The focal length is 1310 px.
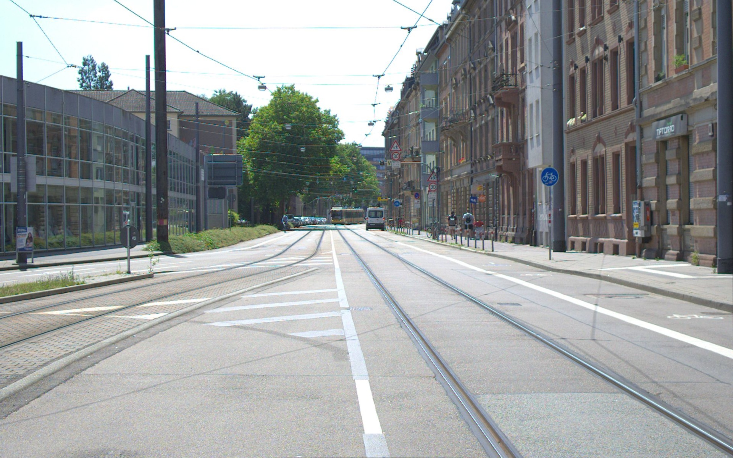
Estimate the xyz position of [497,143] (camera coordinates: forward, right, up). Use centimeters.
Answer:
(7676, 782, 473)

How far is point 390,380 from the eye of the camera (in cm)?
1203

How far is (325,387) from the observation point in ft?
38.0

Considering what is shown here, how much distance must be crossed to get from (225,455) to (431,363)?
209 inches

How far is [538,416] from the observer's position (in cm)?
988

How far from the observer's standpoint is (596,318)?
1916cm

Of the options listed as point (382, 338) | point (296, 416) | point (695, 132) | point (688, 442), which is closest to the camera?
point (688, 442)

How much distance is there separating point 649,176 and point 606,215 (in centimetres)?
653

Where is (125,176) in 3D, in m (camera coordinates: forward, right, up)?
(65.88, -12.01, 2.42)

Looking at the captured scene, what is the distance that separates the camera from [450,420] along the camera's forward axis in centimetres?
984

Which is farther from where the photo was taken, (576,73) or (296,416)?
(576,73)

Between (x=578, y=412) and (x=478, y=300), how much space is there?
12.9m

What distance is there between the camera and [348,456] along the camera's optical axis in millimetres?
8289

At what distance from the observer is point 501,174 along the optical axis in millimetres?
68557

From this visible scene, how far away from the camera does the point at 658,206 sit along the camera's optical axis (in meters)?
37.1

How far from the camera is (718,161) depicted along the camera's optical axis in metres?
31.3

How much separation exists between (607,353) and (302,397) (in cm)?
463

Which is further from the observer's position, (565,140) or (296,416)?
(565,140)

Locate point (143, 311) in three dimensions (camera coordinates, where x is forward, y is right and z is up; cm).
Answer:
(2072, -349, -137)

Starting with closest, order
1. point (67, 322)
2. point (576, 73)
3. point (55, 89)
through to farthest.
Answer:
1. point (67, 322)
2. point (576, 73)
3. point (55, 89)

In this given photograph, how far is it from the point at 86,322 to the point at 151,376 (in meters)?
6.95

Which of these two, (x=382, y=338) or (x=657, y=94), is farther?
(x=657, y=94)

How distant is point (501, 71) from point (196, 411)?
6474 centimetres
